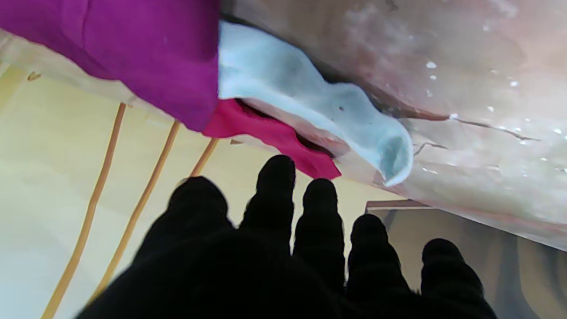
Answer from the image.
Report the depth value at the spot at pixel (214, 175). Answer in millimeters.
approximately 448 millimeters
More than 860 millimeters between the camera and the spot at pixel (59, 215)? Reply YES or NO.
NO
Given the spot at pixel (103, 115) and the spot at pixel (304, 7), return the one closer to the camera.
the spot at pixel (304, 7)
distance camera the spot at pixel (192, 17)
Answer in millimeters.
approximately 134 millimeters
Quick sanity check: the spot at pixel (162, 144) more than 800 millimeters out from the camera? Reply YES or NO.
NO
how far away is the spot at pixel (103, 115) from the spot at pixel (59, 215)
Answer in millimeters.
approximately 163 millimeters
